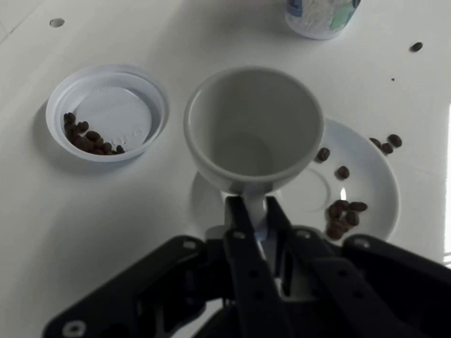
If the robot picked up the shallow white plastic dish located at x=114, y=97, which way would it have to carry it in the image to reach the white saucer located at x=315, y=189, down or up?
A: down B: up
A
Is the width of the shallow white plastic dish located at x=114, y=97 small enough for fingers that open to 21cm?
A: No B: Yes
B
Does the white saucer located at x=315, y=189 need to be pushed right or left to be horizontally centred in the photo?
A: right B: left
B
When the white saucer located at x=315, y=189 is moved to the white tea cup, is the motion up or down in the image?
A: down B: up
B
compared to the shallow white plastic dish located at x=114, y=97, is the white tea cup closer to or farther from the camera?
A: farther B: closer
B
